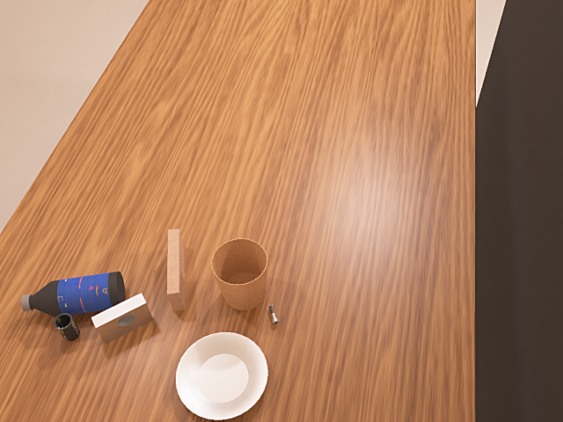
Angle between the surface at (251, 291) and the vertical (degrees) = 5
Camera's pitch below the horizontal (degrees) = 51
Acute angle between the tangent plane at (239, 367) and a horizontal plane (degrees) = 0
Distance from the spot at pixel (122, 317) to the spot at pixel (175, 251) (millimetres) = 152
